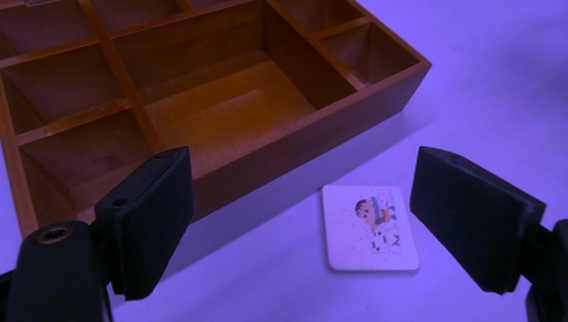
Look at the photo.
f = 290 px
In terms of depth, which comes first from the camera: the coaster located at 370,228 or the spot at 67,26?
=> The coaster located at 370,228
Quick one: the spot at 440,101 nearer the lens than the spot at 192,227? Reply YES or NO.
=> NO
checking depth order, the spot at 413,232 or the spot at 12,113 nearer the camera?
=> The spot at 12,113
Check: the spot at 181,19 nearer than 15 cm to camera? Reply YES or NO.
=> NO
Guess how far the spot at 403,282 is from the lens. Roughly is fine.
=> 18 cm
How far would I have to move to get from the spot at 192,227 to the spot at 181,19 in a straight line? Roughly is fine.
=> 15 cm
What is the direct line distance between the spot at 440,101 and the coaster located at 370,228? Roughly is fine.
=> 15 cm
